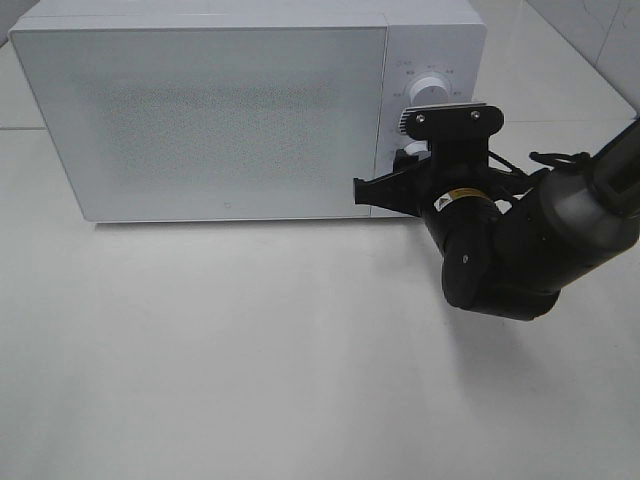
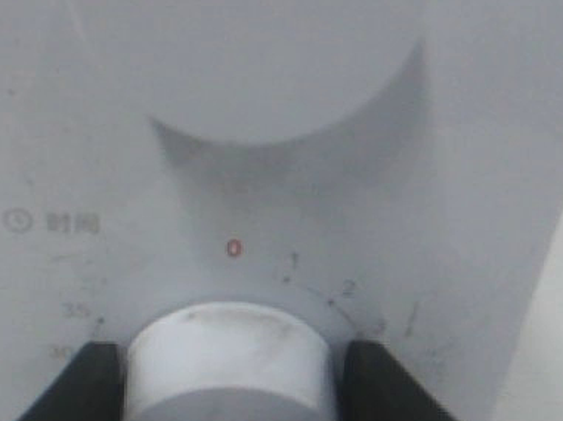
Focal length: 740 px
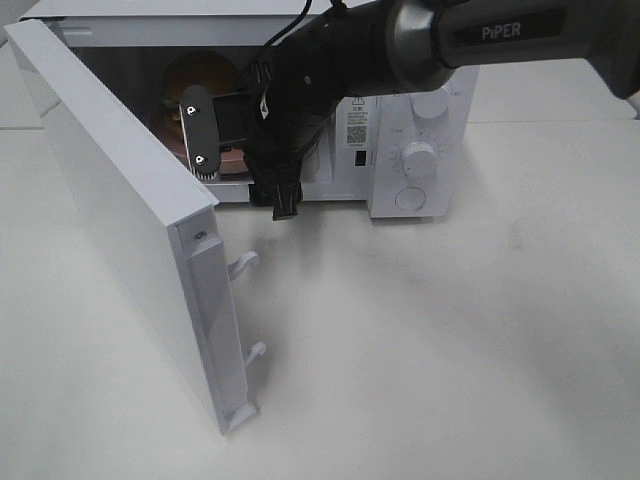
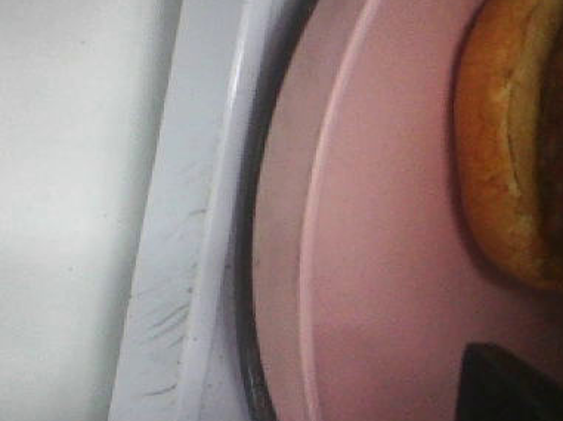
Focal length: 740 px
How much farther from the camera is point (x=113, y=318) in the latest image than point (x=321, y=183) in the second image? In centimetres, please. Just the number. 10.5
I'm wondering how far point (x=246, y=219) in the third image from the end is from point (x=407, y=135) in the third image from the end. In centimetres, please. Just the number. 2.6
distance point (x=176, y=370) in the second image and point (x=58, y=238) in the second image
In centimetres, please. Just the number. 2.7
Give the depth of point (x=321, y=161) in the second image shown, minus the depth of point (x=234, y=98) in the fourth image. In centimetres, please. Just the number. -6.5
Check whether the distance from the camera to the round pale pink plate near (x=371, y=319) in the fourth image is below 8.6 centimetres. No
